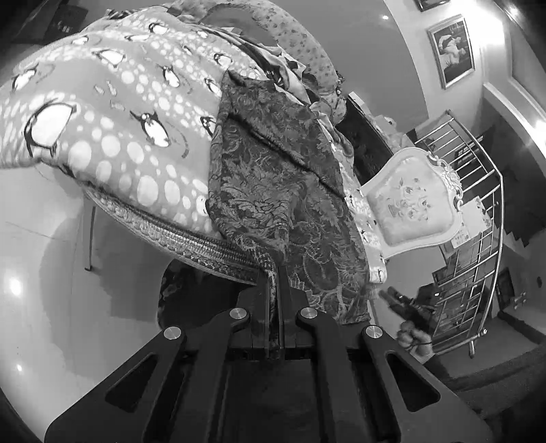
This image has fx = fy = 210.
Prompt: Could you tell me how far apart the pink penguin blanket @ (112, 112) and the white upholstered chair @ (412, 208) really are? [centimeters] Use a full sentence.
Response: In the real scene, the pink penguin blanket @ (112, 112) and the white upholstered chair @ (412, 208) are separated by 104.4 centimetres, point to point.

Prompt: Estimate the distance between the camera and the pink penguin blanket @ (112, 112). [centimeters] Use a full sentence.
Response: The camera depth at the pink penguin blanket @ (112, 112) is 12.6 centimetres.

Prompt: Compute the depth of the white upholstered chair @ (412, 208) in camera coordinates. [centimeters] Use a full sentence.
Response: The distance from the camera to the white upholstered chair @ (412, 208) comes out to 80.5 centimetres.

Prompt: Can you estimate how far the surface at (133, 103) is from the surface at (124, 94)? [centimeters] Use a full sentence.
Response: The distance separating the surface at (124, 94) and the surface at (133, 103) is roughly 1.6 centimetres.

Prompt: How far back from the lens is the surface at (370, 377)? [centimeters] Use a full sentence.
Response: The z-distance from the camera to the surface at (370, 377) is 5.1 centimetres.

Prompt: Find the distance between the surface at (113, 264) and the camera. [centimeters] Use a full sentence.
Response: Relative to the camera, the surface at (113, 264) sits at a depth of 49.6 centimetres.

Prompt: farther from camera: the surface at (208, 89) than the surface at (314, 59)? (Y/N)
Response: N

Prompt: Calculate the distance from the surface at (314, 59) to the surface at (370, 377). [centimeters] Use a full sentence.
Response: The straight-line distance between the surface at (314, 59) and the surface at (370, 377) is 141.5 centimetres.

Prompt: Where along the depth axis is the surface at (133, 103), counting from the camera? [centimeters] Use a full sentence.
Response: The surface at (133, 103) is at a depth of 15.5 centimetres.

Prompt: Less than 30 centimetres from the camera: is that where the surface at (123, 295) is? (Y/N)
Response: N

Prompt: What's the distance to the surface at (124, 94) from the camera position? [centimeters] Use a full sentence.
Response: The distance from the camera to the surface at (124, 94) comes out to 14.4 centimetres.

